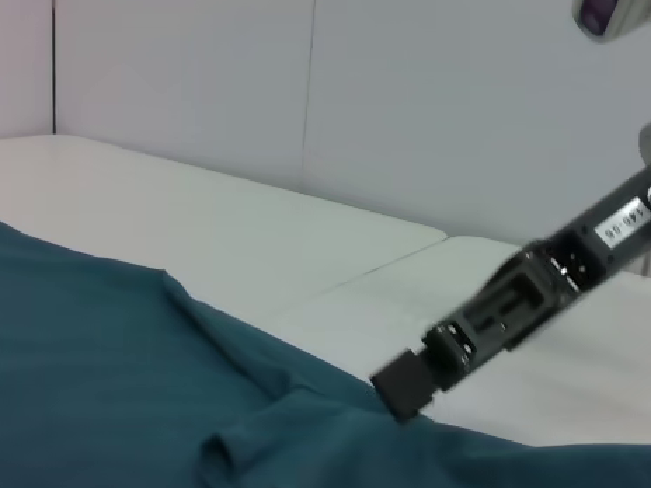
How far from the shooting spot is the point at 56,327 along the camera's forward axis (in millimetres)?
543

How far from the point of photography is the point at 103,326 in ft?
1.811

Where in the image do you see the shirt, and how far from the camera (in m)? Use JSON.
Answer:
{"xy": [62, 412], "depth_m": 0.444}

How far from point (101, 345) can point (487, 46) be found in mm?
490

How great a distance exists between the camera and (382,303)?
0.646 m

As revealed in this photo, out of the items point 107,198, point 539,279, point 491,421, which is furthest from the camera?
point 107,198

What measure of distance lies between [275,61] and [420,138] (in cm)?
19.4

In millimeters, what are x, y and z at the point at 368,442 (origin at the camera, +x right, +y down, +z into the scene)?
(21, 98, 424)

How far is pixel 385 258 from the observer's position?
2.480 ft

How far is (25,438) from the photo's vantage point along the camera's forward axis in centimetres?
41.8

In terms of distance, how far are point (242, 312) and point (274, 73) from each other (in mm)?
429

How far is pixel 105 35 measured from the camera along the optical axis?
106.7 centimetres

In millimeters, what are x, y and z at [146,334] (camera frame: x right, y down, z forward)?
(-113, 57, 546)

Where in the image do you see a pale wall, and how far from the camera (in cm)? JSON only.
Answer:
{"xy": [313, 21], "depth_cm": 91.9}

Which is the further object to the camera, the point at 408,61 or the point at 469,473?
the point at 408,61

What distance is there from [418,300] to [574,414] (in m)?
0.183

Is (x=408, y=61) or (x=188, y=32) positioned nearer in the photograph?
(x=408, y=61)

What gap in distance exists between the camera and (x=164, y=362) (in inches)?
20.02

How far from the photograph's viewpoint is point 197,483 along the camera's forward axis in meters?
0.393
